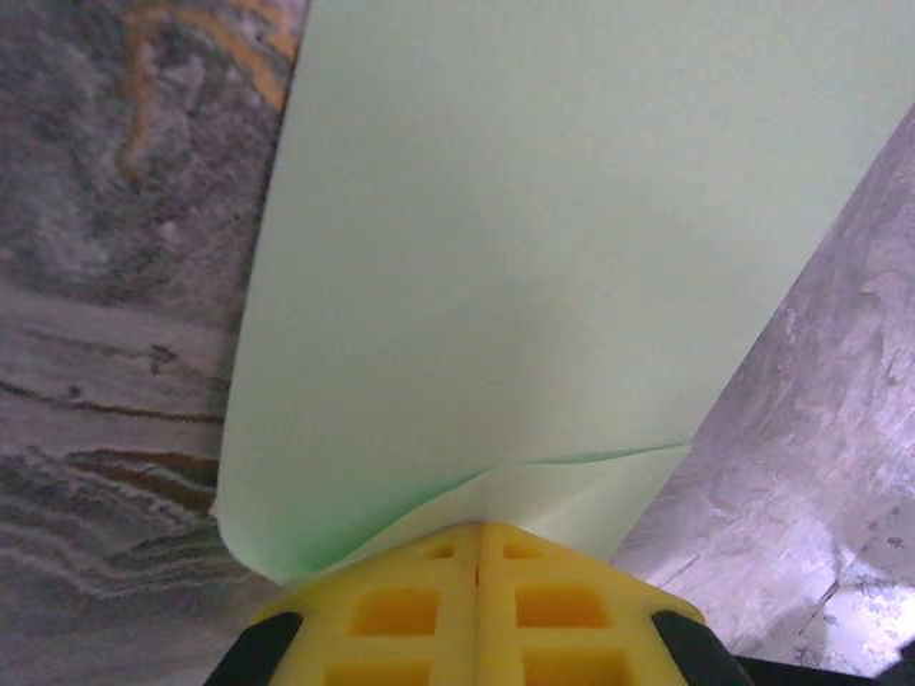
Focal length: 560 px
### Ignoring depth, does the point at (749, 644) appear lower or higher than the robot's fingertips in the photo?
lower

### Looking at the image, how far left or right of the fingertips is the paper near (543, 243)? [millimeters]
8 mm right

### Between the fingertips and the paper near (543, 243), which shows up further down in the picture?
the fingertips

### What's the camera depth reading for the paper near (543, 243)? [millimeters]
around 66 mm

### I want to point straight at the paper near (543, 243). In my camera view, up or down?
up

